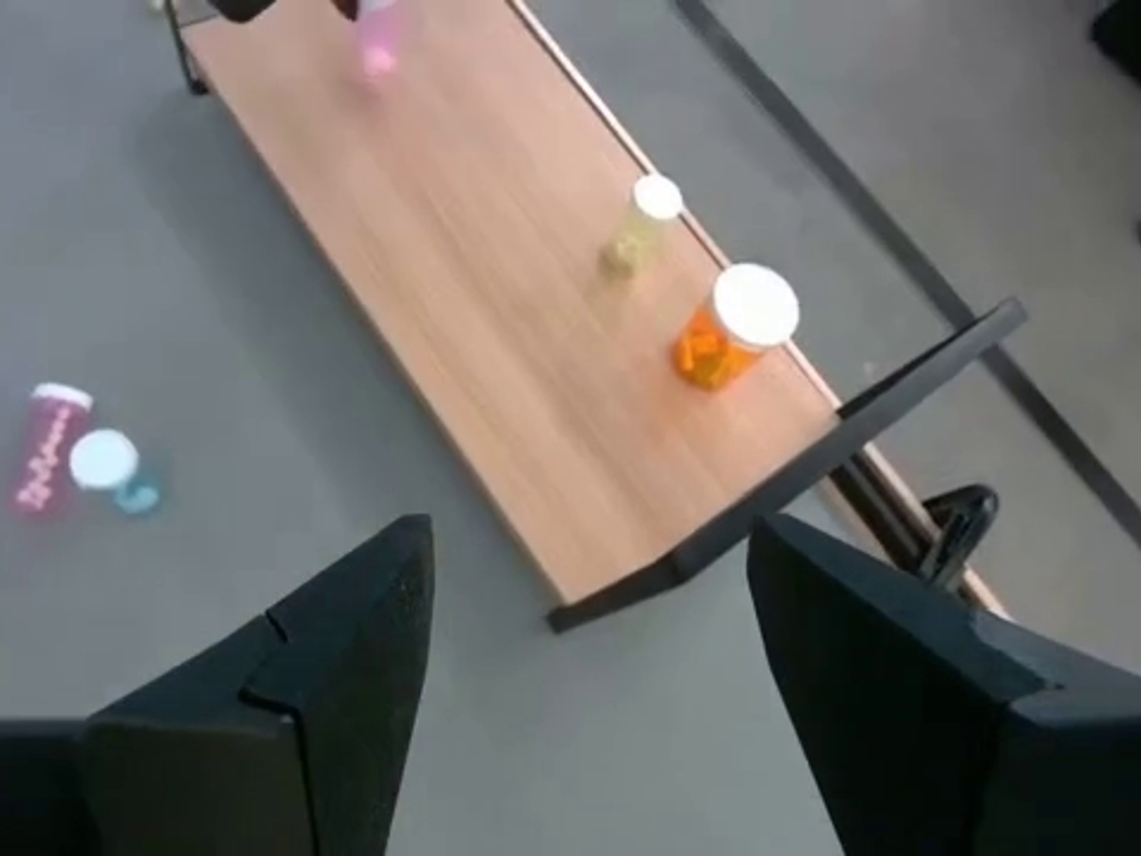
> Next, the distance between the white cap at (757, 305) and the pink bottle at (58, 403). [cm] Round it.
35
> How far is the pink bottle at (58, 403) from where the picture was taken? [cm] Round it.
39
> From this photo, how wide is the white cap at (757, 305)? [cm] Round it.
4
